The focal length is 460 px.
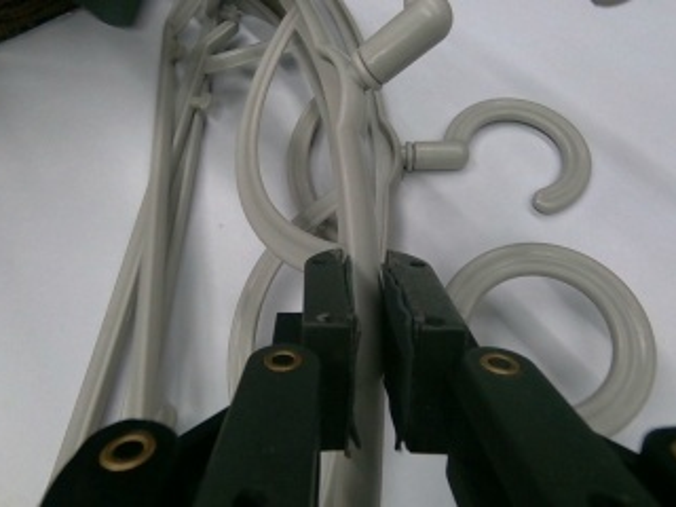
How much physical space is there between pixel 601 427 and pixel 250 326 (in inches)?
4.76

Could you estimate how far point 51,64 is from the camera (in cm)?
26.5

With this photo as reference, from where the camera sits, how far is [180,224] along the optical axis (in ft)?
0.672

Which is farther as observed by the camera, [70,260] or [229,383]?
[70,260]

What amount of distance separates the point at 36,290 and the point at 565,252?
220mm

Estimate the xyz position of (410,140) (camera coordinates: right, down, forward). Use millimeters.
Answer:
(35, -55, 224)

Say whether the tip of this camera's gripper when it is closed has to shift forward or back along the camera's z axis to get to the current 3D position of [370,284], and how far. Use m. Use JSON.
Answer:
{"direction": "back", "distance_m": 0.018}

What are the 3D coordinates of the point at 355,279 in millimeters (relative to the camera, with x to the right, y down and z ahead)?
(4, 5, 94)

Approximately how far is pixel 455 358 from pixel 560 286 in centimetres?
13.3

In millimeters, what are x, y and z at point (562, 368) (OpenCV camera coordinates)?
(82, 42, 171)

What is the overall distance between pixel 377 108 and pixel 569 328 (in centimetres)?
12.9

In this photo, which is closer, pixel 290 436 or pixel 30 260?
pixel 290 436

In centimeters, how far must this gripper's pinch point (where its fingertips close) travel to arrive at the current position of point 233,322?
8.1

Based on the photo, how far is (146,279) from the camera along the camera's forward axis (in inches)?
7.46

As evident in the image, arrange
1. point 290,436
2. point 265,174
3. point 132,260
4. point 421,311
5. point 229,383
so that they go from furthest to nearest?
point 265,174
point 132,260
point 229,383
point 421,311
point 290,436

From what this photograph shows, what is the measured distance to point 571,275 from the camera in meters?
0.176

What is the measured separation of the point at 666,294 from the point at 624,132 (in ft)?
0.271

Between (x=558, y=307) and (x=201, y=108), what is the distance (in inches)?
7.48

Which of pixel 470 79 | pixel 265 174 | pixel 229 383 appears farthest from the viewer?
pixel 470 79

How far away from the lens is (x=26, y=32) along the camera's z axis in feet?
0.921

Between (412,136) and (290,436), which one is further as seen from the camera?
(412,136)

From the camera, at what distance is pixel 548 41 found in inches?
9.92

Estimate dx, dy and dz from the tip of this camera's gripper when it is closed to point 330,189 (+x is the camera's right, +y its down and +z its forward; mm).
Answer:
(-8, -36, 100)

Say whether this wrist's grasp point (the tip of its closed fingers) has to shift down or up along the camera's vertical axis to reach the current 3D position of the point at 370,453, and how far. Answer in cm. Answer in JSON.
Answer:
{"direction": "down", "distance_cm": 3.1}

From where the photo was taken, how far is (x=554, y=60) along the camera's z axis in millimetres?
245

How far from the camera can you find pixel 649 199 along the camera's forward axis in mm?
202

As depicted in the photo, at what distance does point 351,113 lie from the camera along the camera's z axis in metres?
0.118
